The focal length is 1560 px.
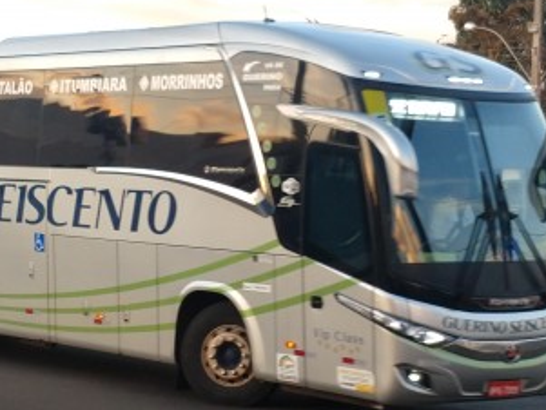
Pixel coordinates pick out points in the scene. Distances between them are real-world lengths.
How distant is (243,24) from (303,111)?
156 centimetres

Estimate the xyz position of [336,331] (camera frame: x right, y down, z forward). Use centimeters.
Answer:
(55, 110, 1366)

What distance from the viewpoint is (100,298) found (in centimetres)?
1609

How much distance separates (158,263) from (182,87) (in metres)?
1.75

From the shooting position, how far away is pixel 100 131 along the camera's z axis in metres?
16.2

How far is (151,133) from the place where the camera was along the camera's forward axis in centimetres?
1559

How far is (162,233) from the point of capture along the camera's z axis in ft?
50.4

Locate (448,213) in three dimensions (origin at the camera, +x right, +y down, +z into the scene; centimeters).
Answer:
(152, 7, 1356)

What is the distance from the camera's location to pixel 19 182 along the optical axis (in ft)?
56.3

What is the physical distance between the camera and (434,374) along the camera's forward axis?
1328 centimetres

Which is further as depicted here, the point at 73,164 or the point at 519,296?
the point at 73,164

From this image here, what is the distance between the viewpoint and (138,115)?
620 inches

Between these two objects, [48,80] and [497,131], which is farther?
[48,80]

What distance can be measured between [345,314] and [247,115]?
2201 mm

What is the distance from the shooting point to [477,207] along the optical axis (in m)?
13.7

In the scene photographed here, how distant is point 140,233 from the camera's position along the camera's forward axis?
15596mm

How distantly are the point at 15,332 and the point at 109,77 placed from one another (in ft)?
10.3

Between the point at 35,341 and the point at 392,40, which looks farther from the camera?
the point at 35,341

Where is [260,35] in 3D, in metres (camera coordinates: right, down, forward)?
(-0.12, -1.59, 14.63)

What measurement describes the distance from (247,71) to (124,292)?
2769 millimetres

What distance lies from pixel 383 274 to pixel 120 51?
437 centimetres
